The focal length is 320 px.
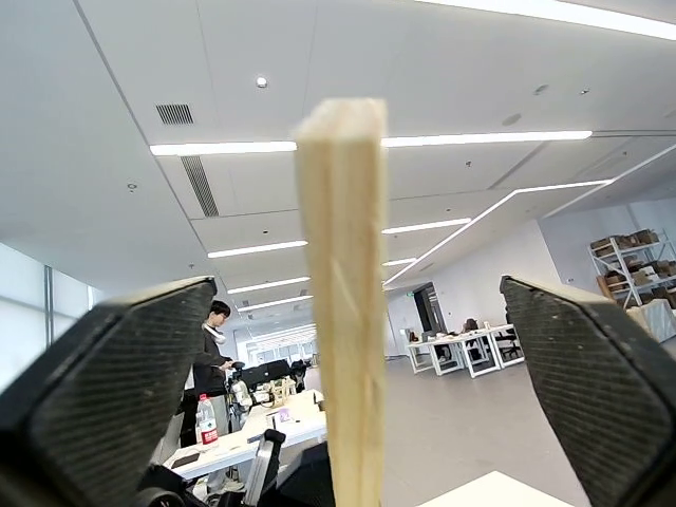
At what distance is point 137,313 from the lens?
64 millimetres

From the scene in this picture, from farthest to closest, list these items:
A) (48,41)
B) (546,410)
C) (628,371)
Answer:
(48,41), (546,410), (628,371)

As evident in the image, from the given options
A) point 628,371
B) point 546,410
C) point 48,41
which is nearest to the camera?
point 628,371

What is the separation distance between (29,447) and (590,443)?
0.093m

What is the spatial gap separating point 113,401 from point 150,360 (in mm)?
11

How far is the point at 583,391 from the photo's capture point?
2.50 inches

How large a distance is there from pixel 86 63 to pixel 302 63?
1060 millimetres

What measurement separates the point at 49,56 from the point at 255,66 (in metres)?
0.936

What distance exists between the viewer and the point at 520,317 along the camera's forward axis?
88 millimetres

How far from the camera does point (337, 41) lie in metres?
1.748

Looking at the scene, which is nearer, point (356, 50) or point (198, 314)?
point (198, 314)

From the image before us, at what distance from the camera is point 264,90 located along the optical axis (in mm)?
1917

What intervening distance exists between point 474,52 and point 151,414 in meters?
2.527

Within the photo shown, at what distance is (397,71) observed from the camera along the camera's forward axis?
2.026 m

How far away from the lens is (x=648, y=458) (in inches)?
1.94

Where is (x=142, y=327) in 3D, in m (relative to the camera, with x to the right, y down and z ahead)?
(-0.043, 0.012, 0.065)

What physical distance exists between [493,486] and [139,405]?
0.854 m

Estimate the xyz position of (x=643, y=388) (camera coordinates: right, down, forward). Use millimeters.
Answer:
(46, 19, 50)

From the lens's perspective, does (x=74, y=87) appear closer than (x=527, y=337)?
No

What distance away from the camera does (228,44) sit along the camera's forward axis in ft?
5.349

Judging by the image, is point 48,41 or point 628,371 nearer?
point 628,371

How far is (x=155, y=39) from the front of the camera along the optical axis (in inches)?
59.93

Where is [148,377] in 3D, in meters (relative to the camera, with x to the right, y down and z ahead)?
(-0.043, 0.023, 0.068)
